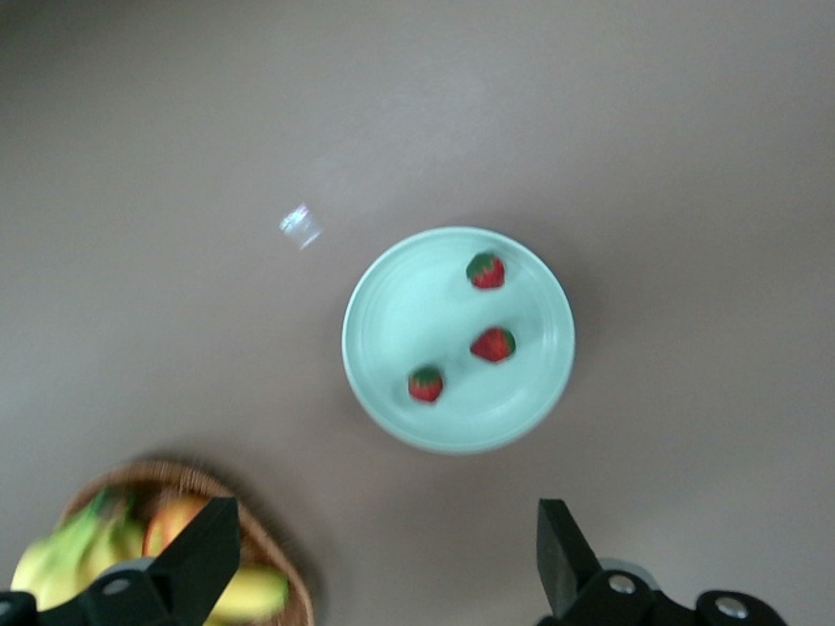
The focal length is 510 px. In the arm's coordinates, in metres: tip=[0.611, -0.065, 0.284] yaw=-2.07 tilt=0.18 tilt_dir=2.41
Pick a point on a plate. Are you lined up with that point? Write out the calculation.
Plate: at (415, 313)
Where the gripper would land: (422, 304)
Gap right in the picture ≈ -0.007 m
Gap up in the picture ≈ -0.008 m
Picture right, in the arm's axes = (cos(yaw), sin(yaw)) = (cos(-2.07), sin(-2.07)) = (-0.479, -0.878)
Picture up, in the arm's axes = (-sin(yaw), cos(yaw)) = (0.878, -0.479)
Move = gap right · picture right + gap up · picture up = -0.007 · (-0.479, -0.878) + (-0.008) · (0.878, -0.479) = (-0.004, 0.010) m
Goal = tip + move = (0.611, -0.065) + (-0.004, 0.010) = (0.607, -0.055) m
Length of the move = √((-0.004)² + 0.010²) = 0.011 m
Lined up (within 0.02 m)? 0.011 < 0.02, so yes
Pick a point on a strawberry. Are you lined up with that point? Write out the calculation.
Strawberry: at (485, 270)
Where the gripper would land: (422, 304)
Gap right in the picture ≈ 0.052 m
Gap up in the picture ≈ 0.034 m
Picture right, in the arm's axes = (cos(yaw), sin(yaw)) = (cos(-2.07), sin(-2.07)) = (-0.479, -0.878)
Picture up, in the arm's axes = (-sin(yaw), cos(yaw)) = (0.878, -0.479)
Move = gap right · picture right + gap up · picture up = 0.052 · (-0.479, -0.878) + 0.034 · (0.878, -0.479) = (0.005, -0.062) m
Goal = tip + move = (0.611, -0.065) + (0.005, -0.062) = (0.616, -0.127) m
Length of the move = √(0.005² + (-0.062)²) = 0.062 m
Lined up (within 0.02 m)? 0.062 ≥ 0.02, so no
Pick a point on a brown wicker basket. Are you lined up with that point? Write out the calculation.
Brown wicker basket: at (158, 481)
Where the gripper would land: (422, 304)
Gap right in the picture ≈ -0.252 m
Gap up in the picture ≈ -0.161 m
Picture right, in the arm's axes = (cos(yaw), sin(yaw)) = (cos(-2.07), sin(-2.07)) = (-0.479, -0.878)
Picture up, in the arm's axes = (-sin(yaw), cos(yaw)) = (0.878, -0.479)
Move = gap right · picture right + gap up · picture up = -0.252 · (-0.479, -0.878) + (-0.161) · (0.878, -0.479) = (-0.021, 0.298) m
Goal = tip + move = (0.611, -0.065) + (-0.021, 0.298) = (0.590, 0.233) m
Length of the move = √((-0.021)² + 0.298²) = 0.299 m
Lined up (within 0.02 m)? 0.299 ≥ 0.02, so no
